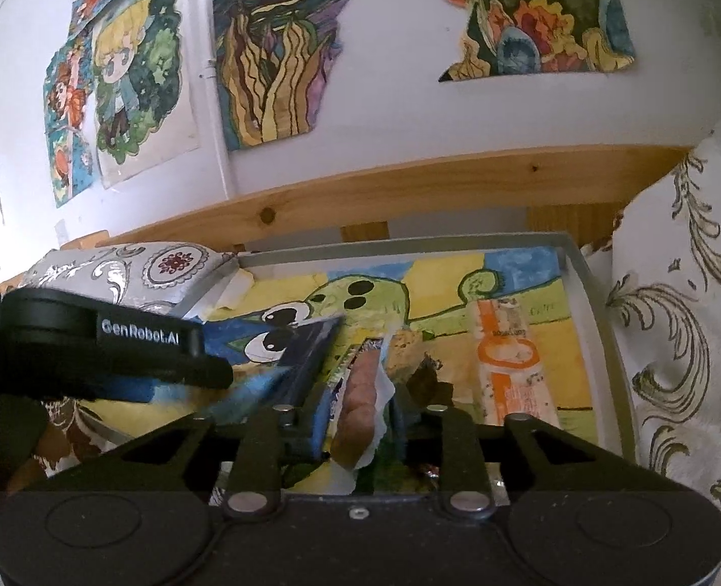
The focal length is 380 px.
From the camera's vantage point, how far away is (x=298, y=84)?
41.4 cm

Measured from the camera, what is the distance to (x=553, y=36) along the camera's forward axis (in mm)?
305

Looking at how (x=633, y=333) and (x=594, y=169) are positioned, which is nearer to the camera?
(x=633, y=333)

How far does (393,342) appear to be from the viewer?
24.6 centimetres

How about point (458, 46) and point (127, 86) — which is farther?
point (127, 86)

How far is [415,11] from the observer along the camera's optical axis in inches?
13.44

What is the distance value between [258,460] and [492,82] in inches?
16.44

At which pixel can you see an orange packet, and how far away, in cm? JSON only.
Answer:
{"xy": [507, 363], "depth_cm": 17.8}

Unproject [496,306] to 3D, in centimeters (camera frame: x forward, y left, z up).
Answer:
(22.1, -8.3, -0.8)

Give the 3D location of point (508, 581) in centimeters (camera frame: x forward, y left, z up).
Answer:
(3.6, -2.0, -3.8)

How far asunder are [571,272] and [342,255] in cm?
21.5

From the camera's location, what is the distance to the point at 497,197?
0.328 m

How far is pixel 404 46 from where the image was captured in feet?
1.188

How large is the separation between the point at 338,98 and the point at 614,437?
16.82 inches

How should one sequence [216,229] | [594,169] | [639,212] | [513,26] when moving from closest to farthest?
[639,212], [594,169], [513,26], [216,229]

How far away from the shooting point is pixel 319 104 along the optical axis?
0.417 m

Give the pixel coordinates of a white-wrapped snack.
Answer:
(363, 398)

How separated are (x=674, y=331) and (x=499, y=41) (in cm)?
34.2

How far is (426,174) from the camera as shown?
1.130 ft
